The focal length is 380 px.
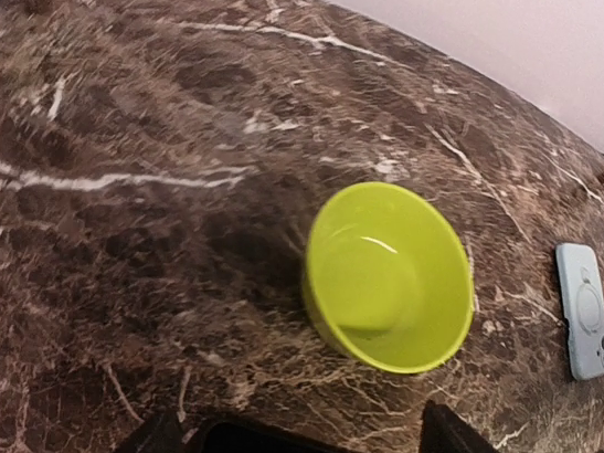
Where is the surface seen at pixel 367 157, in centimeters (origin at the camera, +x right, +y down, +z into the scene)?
(5.4, -5.7, 30.8)

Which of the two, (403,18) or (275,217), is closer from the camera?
(275,217)

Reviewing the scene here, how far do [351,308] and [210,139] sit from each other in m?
0.149

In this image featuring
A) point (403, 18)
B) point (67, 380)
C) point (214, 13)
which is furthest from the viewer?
point (403, 18)

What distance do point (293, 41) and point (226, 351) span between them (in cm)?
29.0

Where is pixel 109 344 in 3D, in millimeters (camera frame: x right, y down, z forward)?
(-102, 63, 178)

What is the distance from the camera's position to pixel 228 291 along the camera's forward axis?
217mm

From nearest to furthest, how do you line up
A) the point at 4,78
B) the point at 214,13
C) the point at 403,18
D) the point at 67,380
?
the point at 67,380 → the point at 4,78 → the point at 214,13 → the point at 403,18

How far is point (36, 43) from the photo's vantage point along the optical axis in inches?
9.20

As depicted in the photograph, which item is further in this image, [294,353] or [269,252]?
[269,252]

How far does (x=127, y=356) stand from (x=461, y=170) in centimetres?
33.1

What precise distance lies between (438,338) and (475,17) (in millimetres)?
453

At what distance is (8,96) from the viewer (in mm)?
207

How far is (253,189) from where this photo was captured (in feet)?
0.829

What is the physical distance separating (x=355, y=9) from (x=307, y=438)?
484 mm

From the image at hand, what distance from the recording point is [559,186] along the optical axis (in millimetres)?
447

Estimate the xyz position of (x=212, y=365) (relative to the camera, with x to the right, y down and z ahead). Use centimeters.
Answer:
(-4.9, 7.6, 19.5)

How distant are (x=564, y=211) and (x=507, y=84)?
0.242 metres

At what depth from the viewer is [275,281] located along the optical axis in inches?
9.10

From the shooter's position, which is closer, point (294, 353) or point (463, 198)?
point (294, 353)

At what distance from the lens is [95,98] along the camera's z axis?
23.5 centimetres

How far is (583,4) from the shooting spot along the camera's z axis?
0.380 m

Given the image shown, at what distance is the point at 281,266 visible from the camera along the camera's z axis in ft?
0.777
